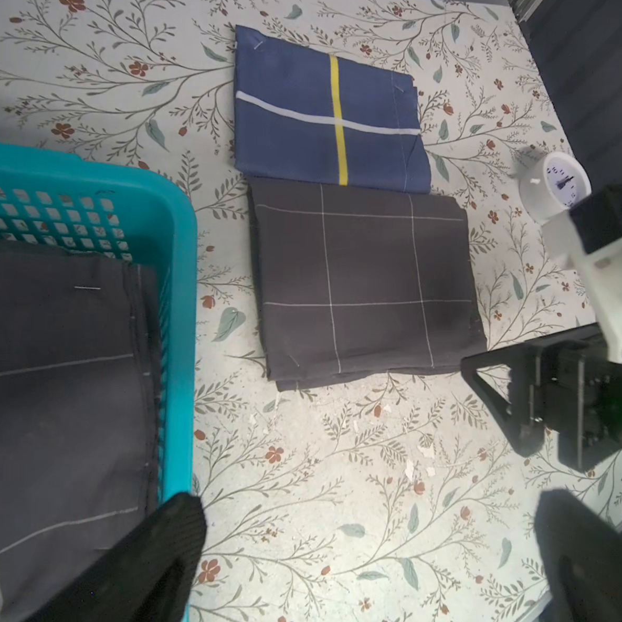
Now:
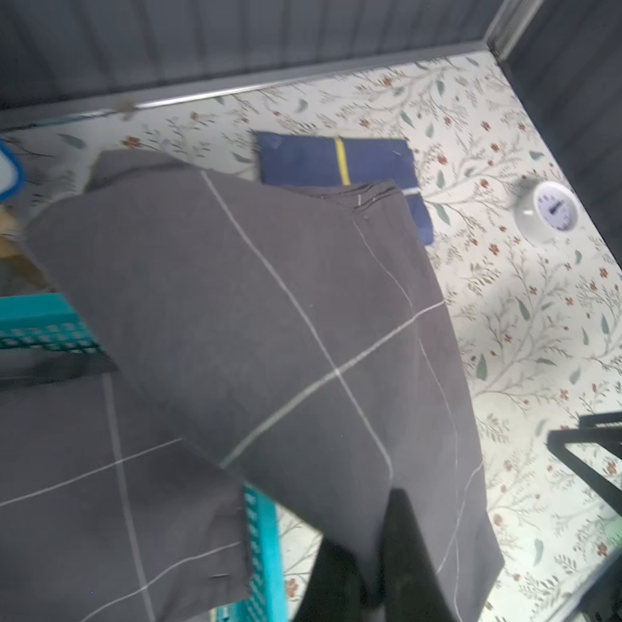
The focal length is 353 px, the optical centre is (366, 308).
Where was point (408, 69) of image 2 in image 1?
[422, 4]
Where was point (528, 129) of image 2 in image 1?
[542, 98]
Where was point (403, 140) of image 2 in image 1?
[408, 78]
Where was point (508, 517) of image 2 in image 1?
[476, 510]
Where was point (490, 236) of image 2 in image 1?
[490, 202]
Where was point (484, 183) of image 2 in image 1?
[490, 144]
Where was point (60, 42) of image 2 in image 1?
out of view
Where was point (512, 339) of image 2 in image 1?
[501, 317]
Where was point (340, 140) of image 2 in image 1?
[336, 60]
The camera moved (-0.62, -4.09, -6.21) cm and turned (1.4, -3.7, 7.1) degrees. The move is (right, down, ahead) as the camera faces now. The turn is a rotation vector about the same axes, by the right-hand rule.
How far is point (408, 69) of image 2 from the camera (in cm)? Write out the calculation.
Same point in image 1: (422, 4)
Lens distortion: small, but non-square pixels can throw off triangulation
Depth by eye ≈ 56.6 cm
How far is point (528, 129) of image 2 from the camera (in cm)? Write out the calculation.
Same point in image 1: (542, 98)
Lens distortion: small, but non-square pixels can throw off triangulation
Depth by eye ≈ 60.2 cm
